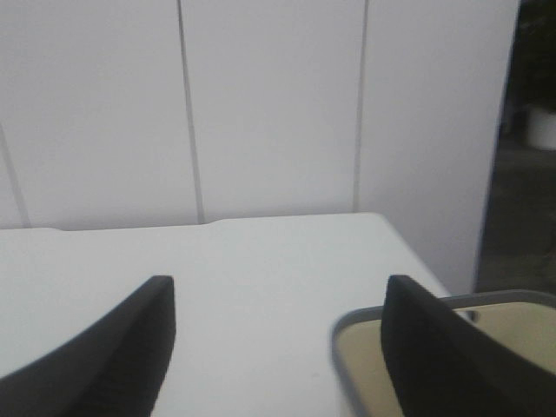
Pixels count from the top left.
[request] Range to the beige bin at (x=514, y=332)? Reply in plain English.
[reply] It's about 45.7 cm away.
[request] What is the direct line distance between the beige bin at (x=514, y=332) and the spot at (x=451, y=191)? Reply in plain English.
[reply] Looks like 67.8 cm.
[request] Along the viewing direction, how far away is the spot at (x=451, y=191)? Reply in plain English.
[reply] Maybe 109.1 cm.
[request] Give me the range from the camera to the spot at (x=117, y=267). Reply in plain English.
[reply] Roughly 79.1 cm from the viewpoint.
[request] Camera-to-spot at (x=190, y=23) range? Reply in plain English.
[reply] Maybe 84.4 cm.
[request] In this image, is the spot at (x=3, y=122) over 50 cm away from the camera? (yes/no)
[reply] Yes.
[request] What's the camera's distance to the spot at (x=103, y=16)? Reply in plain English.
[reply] About 82.4 cm.
